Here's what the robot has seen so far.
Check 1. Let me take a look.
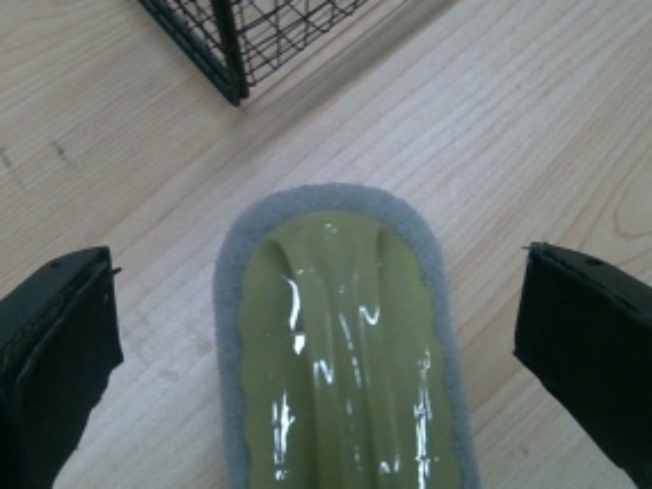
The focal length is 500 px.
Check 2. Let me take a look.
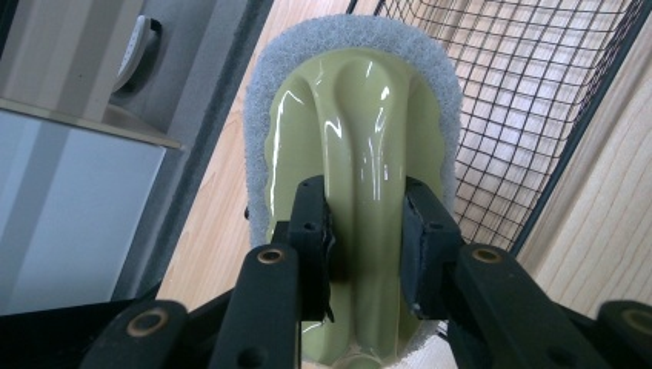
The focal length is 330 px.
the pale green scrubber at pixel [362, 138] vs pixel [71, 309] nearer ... The pale green scrubber at pixel [362, 138].
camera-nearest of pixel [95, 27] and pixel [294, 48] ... Pixel [294, 48].
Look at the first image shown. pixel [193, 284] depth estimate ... 18.9 centimetres.
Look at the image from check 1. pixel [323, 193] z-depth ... 19.7 centimetres.
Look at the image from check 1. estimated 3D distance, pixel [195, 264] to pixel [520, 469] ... 13.7 centimetres.
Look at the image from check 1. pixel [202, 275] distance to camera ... 19.0 centimetres.
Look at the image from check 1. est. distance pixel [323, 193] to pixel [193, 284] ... 6.2 centimetres.
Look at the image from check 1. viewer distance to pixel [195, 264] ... 19.1 centimetres.
